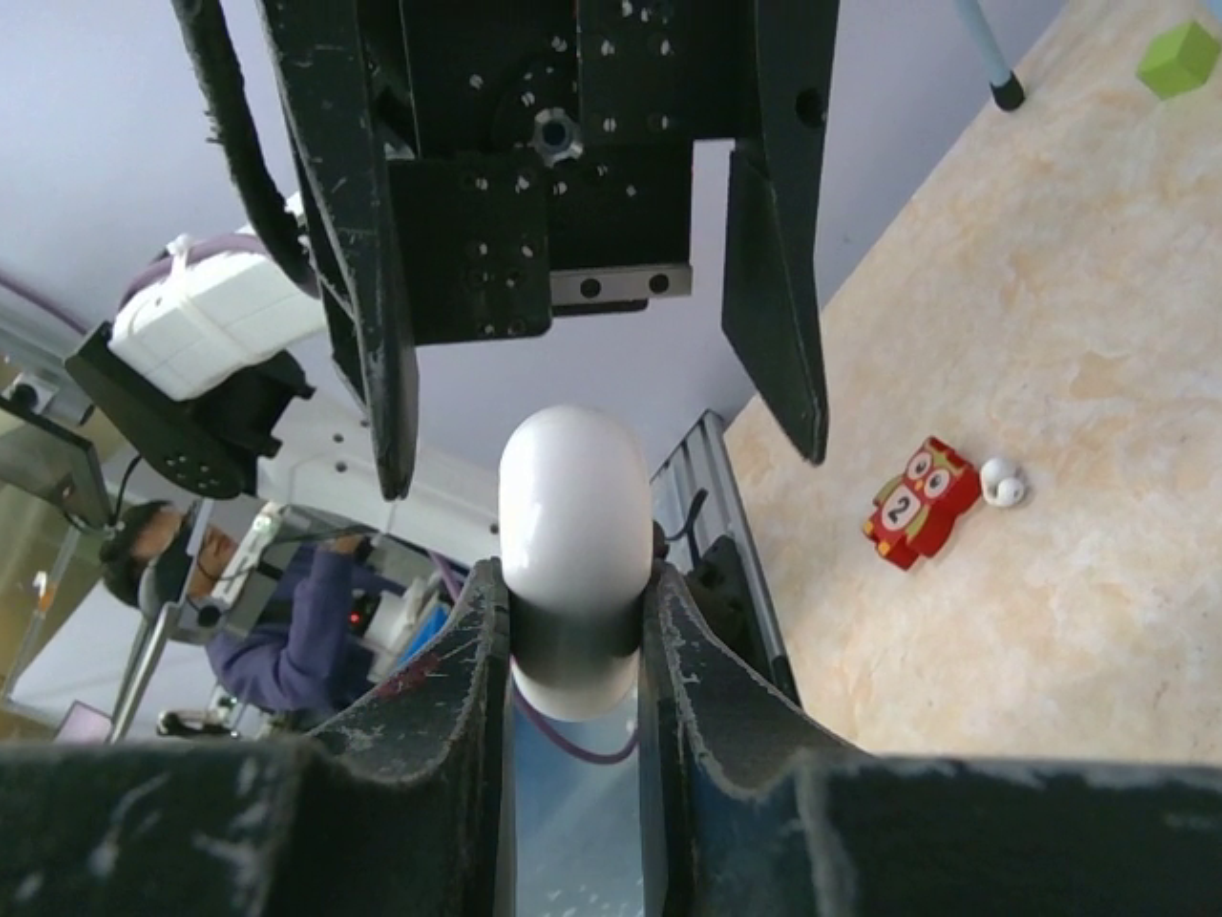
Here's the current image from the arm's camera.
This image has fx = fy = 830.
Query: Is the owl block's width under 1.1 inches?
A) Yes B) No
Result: B
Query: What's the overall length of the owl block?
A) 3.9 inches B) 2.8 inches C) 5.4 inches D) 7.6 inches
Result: B
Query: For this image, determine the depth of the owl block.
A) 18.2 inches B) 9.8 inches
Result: A
